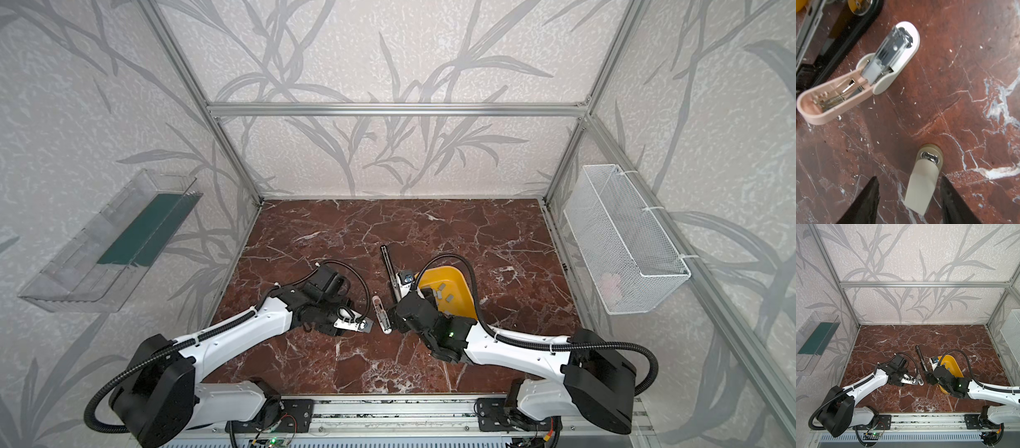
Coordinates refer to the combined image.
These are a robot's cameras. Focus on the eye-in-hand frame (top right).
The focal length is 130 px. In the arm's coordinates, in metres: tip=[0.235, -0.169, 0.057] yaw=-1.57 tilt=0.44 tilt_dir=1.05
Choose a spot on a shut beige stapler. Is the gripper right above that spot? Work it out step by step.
Shut beige stapler: pixel (922, 180)
Going straight down, the gripper lands at: (914, 172)
Error right in the picture: about 0.008 m
Error up in the picture: about -0.004 m
Picture right, in the arm's axes = (cos(yaw), sin(yaw)) = (cos(-1.57), sin(-1.57)) = (0.001, -1.000)
Picture up, in the arm's axes = (-sin(yaw), cos(yaw)) = (1.000, 0.001)
Move = error right * picture right + error up * picture up = 0.008 * (0.001, -1.000) + (-0.004) * (1.000, 0.001) = (-0.004, -0.008) m
New position = tip + move = (0.235, -0.169) + (-0.004, -0.008) = (0.231, -0.177) m
Distance to move = sqrt((-0.004)^2 + (-0.008)^2) = 0.009 m
Lined up (within 0.02 m)? 0.009 < 0.02, so yes
